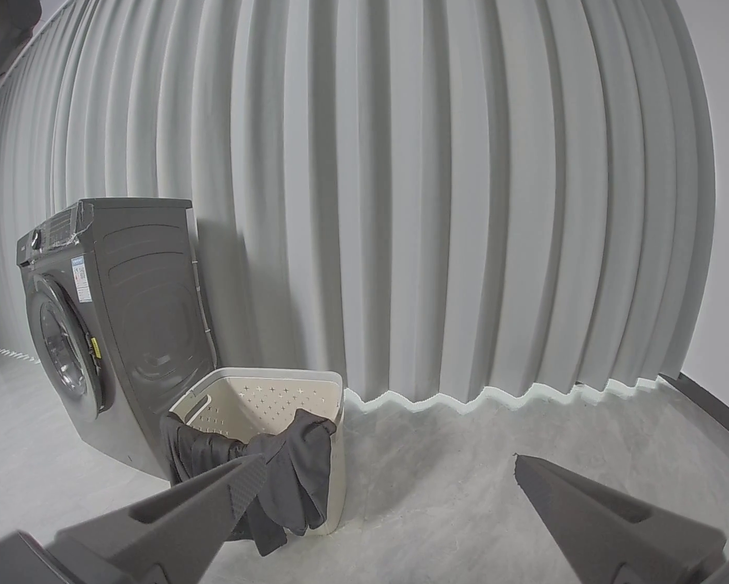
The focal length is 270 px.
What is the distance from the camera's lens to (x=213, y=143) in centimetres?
90.3

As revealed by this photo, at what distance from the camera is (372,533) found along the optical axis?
0.505 meters

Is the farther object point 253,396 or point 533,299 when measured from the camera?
point 533,299

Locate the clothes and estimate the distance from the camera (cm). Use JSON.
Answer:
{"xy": [286, 476], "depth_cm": 39.3}

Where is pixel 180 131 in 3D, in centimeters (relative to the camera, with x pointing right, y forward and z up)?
(-75.4, 91.6, 67.1)

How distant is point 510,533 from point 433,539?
19.6 cm

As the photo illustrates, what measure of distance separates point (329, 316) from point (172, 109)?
1082 millimetres

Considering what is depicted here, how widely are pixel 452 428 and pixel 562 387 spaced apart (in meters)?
0.541

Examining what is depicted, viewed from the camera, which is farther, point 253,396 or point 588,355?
point 588,355

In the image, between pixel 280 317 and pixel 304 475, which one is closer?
pixel 304 475

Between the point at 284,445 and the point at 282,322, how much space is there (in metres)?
0.690

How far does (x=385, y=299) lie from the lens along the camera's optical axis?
0.982 metres

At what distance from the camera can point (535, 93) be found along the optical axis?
0.720 m

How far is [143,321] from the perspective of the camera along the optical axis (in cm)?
63.1

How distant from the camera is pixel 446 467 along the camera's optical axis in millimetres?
696

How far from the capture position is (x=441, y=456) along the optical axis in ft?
2.436

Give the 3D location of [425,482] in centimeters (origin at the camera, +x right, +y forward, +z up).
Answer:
(17.1, 64.8, -54.3)

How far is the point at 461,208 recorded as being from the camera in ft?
2.873
